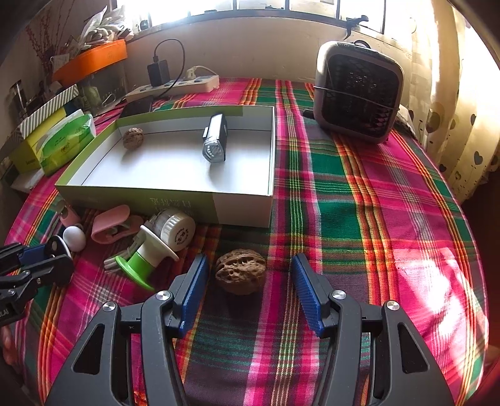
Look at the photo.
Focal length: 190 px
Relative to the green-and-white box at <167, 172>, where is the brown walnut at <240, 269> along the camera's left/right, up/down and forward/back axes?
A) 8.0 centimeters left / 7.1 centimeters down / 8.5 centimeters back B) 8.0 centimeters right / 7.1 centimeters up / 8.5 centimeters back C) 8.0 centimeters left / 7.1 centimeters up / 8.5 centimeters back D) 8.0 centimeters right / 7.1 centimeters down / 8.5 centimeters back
D
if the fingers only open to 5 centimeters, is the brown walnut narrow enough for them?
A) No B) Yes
B
